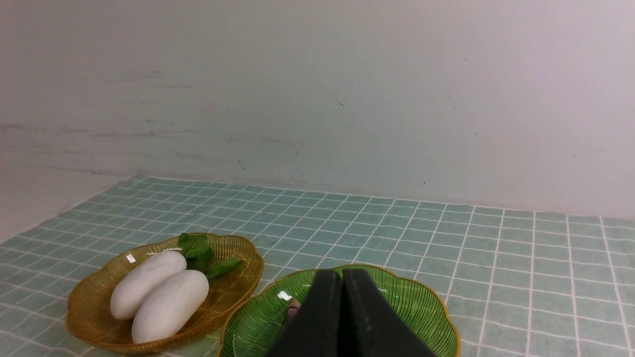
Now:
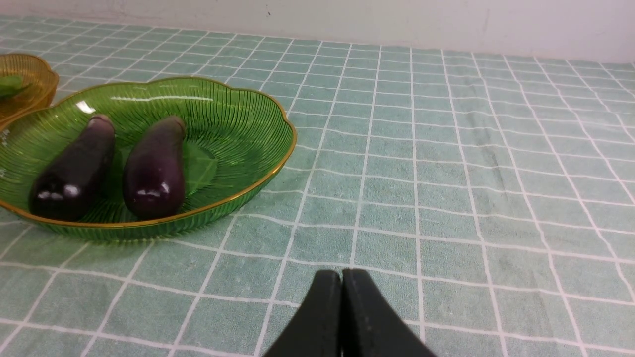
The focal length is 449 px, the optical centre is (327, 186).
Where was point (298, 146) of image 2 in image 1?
[460, 341]
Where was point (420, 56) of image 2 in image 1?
[578, 226]
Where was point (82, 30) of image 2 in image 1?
[272, 198]
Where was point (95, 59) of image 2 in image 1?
[284, 230]
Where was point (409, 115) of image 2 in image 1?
[570, 305]
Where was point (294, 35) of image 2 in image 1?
[447, 200]
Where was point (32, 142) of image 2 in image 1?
[247, 327]
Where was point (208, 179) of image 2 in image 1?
out of view
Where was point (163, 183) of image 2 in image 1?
out of view
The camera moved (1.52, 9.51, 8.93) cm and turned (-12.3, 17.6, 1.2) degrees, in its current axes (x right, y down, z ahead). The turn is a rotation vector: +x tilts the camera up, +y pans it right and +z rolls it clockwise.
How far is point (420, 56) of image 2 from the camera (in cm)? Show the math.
Match in image 1: (578, 226)
Lens distortion: small
Corrected for the turn = (578, 226) rotated by (12.3, -17.6, -1.2) degrees = (419, 126)
Shift in y = 126 - 56 = 70 px
Pixels from centre = 126 - 186 = -60 px
Depth = (focal length * move down - pixels from centre * move ahead) / shift = (449 * 9.51 - (-60) * 8.93) / 70 = (4269.99 - (-535.8)) / 70 = 4805.79 / 70 = 68.7 cm
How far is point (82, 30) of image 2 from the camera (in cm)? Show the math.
Match in image 1: (272, 198)
Lens distortion: small
Corrected for the turn = (272, 198) rotated by (12.3, -17.6, -1.2) degrees = (118, 99)
Shift in y = 99 - 30 = 69 px
Pixels from centre = 99 - 186 = -87 px
Depth = (focal length * move down - pixels from centre * move ahead) / shift = (449 * 9.51 - (-87) * 8.93) / 69 = (4269.99 - (-776.91)) / 69 = 5046.9 / 69 = 73.1 cm
